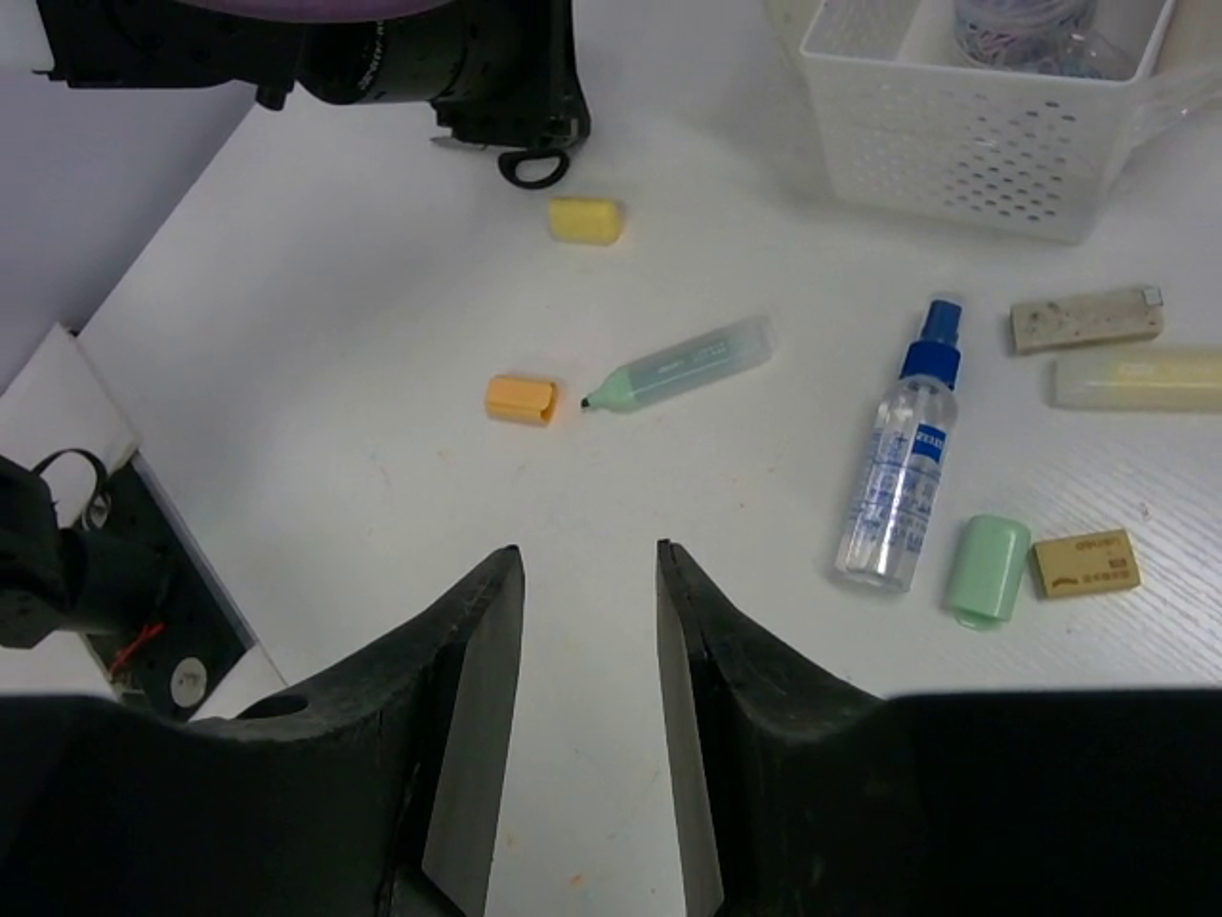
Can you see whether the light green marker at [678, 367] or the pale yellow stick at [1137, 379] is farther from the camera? The light green marker
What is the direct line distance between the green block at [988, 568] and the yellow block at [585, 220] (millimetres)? 273 millimetres
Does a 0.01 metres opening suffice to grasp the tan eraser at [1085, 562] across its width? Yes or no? No
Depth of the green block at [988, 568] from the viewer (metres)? 0.294 metres
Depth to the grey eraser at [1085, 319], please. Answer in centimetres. 31.0 centimetres
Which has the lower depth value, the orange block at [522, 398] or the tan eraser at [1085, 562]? The tan eraser
